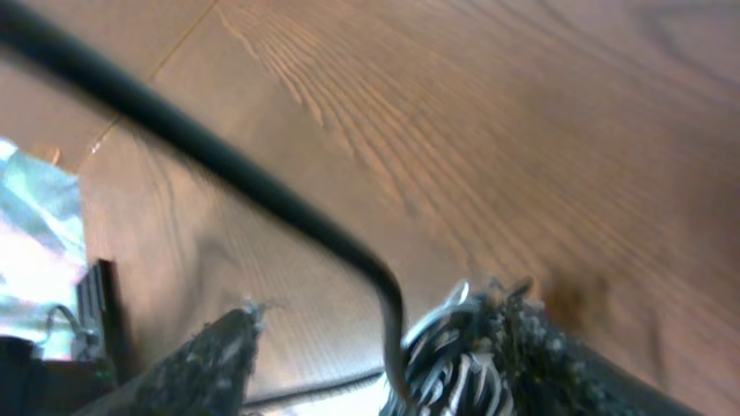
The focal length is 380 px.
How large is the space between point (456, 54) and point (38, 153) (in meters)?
0.855

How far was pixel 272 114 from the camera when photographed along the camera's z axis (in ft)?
1.668

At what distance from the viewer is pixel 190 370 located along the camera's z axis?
0.232ft

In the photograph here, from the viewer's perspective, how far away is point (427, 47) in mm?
406

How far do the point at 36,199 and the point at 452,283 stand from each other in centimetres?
94.7

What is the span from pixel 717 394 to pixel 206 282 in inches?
18.00

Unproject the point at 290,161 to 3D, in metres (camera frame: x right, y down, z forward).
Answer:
(-0.091, -0.054, 0.453)

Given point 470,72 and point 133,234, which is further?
point 133,234

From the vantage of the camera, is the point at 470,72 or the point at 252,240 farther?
the point at 252,240

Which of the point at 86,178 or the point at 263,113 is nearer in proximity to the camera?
the point at 263,113

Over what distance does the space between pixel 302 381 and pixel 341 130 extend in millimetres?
263

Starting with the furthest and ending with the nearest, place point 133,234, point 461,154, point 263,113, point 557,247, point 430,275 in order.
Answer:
point 133,234 > point 263,113 > point 461,154 > point 430,275 > point 557,247

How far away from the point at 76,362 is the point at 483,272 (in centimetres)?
47.9

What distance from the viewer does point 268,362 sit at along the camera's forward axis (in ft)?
1.187

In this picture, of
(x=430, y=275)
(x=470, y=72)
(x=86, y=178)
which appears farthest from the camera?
(x=86, y=178)

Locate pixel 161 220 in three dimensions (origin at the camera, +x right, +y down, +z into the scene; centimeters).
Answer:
(-30.5, 2.1, 55.6)

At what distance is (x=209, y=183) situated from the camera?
52.5 centimetres

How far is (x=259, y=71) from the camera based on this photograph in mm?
566

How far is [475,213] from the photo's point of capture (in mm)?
309

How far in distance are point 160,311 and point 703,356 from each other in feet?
1.738

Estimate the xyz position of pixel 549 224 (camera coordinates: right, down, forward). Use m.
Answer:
(0.136, 0.014, 0.277)

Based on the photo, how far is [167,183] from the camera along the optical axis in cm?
58.8

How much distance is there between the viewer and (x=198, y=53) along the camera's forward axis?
0.705 meters
